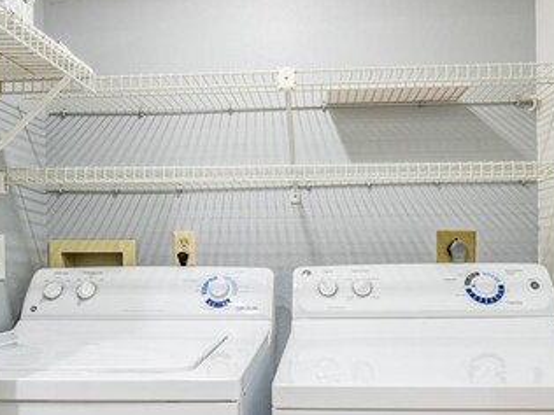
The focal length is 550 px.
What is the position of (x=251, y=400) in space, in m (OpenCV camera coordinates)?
(-0.05, 0.41, 1.15)

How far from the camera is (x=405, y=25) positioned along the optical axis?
80.7 inches

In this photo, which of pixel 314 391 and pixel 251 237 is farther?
pixel 251 237

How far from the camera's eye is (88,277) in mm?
1866

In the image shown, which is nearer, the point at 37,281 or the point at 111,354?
the point at 111,354

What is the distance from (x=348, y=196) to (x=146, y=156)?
771 millimetres

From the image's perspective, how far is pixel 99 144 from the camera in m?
2.13

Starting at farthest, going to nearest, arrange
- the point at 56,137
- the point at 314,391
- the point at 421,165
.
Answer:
the point at 56,137
the point at 421,165
the point at 314,391

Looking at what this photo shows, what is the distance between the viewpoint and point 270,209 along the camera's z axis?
205 centimetres

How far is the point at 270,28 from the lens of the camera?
6.85 feet

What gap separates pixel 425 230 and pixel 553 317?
53 centimetres

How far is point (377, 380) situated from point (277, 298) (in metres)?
0.95

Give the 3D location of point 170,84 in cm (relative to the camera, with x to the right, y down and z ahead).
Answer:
(-38, -44, 207)

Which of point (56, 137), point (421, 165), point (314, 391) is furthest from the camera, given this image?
point (56, 137)

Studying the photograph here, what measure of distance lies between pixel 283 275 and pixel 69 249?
0.81 meters

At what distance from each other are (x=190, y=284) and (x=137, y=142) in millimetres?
635

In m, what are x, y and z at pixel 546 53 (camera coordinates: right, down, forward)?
(0.95, -0.54, 1.95)

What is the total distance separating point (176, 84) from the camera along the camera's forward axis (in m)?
2.07

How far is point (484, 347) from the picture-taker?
149 cm

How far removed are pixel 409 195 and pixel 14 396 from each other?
56.5 inches

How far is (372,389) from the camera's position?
105 centimetres

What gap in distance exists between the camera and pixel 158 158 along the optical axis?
2.10m

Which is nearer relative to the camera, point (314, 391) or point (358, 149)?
point (314, 391)
